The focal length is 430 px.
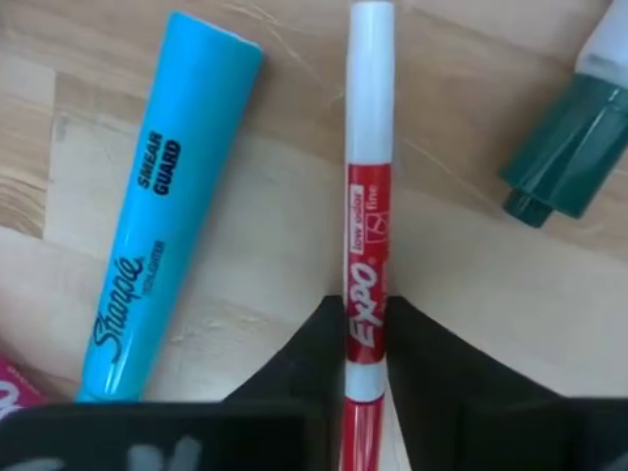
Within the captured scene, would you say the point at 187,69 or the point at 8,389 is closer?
the point at 187,69

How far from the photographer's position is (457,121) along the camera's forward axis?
9.1cm

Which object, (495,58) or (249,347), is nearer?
(495,58)

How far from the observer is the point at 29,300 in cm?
12.2

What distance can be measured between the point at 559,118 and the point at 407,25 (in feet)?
0.115

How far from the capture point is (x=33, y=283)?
120mm

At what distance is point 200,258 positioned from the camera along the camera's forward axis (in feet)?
0.360

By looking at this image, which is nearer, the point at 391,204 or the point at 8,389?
the point at 391,204

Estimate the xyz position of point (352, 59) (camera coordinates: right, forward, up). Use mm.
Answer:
(8, 85, 35)

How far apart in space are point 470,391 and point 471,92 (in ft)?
0.199

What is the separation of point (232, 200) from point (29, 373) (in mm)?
89

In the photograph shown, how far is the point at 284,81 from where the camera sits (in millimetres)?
93

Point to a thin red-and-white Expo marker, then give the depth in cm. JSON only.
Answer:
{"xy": [364, 249], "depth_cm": 9.2}

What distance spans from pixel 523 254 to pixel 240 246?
0.069 meters

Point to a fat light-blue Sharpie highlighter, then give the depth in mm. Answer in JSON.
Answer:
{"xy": [162, 196], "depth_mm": 88}

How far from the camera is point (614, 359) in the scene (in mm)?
105

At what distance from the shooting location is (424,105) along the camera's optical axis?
9.1 centimetres

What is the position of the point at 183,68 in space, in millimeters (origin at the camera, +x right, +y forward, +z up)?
(-24, 80, 31)

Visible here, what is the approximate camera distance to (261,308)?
4.44 inches
